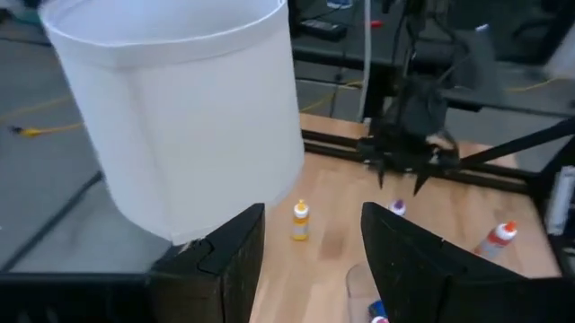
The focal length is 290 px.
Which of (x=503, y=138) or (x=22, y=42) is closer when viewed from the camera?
(x=503, y=138)

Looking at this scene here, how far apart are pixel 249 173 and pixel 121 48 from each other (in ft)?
0.526

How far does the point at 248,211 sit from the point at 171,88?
17.5cm

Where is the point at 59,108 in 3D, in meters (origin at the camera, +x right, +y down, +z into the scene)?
(-1.975, -0.493, 2.471)

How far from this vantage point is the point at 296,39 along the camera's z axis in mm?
1054

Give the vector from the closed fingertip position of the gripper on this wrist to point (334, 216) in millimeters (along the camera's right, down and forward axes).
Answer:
(93, 99, 562)

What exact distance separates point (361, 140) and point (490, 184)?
0.418 metres

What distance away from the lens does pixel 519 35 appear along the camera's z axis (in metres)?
3.032

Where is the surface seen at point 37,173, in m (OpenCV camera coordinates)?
(-1.690, 0.054, 1.927)

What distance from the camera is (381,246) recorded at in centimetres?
8.8

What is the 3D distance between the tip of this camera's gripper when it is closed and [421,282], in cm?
4.8

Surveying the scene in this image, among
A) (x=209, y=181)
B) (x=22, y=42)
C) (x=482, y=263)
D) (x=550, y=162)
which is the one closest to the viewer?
(x=482, y=263)

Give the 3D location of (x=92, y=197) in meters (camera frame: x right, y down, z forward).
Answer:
(-1.218, 0.199, 1.776)

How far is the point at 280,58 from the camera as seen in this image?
0.288 m

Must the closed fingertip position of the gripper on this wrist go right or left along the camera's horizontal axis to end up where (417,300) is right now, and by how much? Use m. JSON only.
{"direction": "right", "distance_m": 0.021}

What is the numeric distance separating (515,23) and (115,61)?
3.946 m

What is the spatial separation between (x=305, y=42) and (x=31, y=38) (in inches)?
160.89

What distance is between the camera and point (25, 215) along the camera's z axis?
167.9cm

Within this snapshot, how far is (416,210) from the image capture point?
68.5 centimetres

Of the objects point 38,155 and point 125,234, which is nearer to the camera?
point 125,234

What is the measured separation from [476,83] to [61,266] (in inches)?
79.23

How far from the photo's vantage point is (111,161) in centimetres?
28.0

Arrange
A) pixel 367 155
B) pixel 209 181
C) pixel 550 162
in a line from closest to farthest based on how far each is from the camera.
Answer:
pixel 209 181
pixel 367 155
pixel 550 162

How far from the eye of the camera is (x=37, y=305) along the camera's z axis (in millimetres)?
36

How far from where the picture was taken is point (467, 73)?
3.414ft

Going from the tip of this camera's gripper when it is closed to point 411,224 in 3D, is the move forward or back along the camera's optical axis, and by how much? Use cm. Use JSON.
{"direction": "back", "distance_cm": 2.7}
